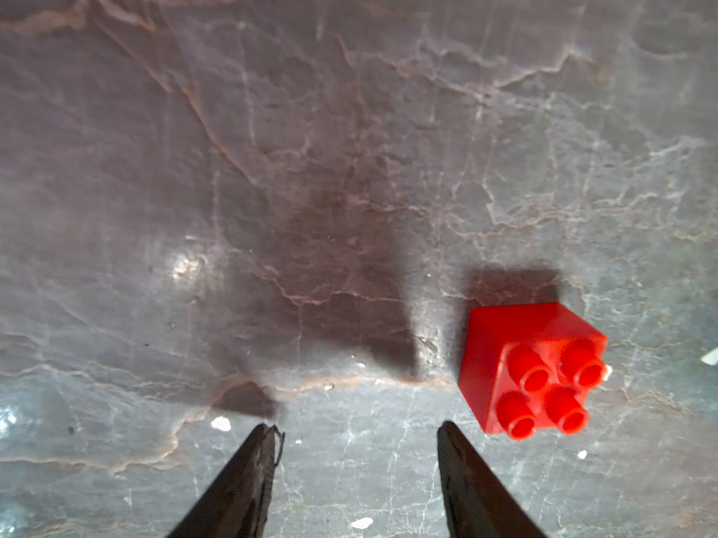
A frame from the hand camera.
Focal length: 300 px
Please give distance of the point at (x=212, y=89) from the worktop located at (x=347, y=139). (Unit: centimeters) 3.2 cm.
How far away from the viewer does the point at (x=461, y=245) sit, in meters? 0.090 m.
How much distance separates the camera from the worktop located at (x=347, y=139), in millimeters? 75 mm.
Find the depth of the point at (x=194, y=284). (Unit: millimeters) 83 mm.
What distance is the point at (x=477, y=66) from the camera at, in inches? 2.9 in.
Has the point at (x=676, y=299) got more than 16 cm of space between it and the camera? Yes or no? No.
